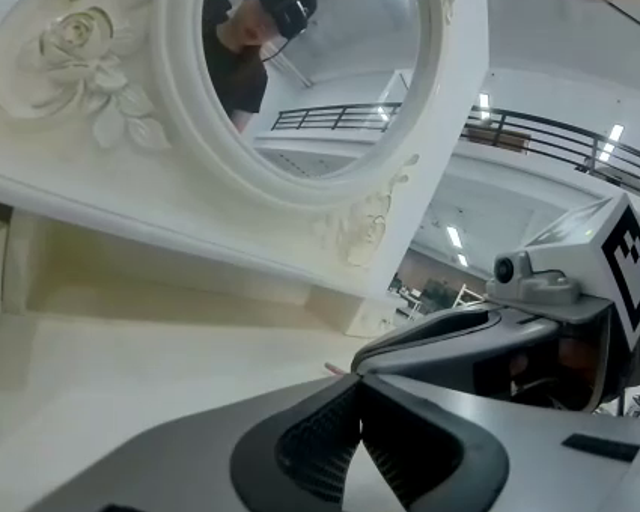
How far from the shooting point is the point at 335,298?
0.39m

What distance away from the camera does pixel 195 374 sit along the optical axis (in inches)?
5.99

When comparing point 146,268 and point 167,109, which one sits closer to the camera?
point 167,109

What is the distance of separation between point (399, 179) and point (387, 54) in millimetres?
4892

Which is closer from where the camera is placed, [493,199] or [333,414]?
[333,414]

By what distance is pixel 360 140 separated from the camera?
3.56m

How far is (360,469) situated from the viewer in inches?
4.82

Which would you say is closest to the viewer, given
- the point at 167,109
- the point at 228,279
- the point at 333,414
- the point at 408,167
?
the point at 333,414

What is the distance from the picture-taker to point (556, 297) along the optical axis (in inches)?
3.09

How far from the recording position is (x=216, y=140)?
0.729ft

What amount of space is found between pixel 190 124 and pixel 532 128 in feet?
11.54

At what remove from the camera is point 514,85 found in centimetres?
245.8

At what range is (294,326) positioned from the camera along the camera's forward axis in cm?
32.3

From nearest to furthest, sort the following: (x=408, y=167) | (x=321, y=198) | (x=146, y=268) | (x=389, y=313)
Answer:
(x=146, y=268), (x=321, y=198), (x=389, y=313), (x=408, y=167)

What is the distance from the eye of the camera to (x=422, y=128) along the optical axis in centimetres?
45.3

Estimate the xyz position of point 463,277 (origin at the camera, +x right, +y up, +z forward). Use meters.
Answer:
(2.802, -0.422, 3.926)

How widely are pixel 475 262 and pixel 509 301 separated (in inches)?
183.08

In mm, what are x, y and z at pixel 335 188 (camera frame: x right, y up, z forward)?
(23, 112, 371)

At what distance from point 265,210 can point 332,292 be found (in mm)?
182

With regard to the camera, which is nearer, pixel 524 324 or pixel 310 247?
pixel 524 324

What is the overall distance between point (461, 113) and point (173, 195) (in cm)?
90.9

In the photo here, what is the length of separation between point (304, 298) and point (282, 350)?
182 millimetres

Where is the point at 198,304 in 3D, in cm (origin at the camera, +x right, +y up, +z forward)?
(-14.4, -5.6, 25.4)
